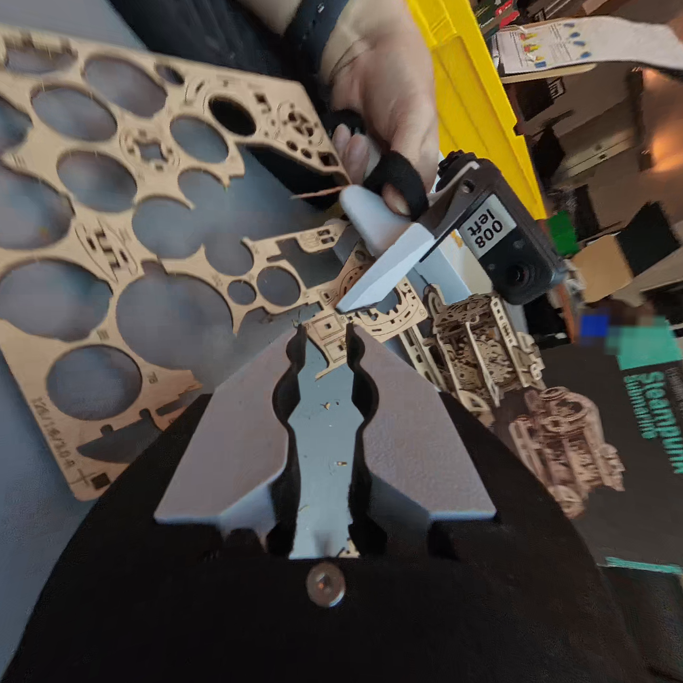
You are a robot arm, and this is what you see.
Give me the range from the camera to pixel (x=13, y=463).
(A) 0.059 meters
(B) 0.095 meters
(B) 0.095 meters
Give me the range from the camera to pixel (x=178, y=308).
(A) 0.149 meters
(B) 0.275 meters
(A) 0.149 meters
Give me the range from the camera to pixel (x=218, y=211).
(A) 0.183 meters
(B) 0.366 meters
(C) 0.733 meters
(A) 0.183 meters
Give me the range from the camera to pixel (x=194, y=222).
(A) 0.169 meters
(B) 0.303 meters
(A) 0.169 meters
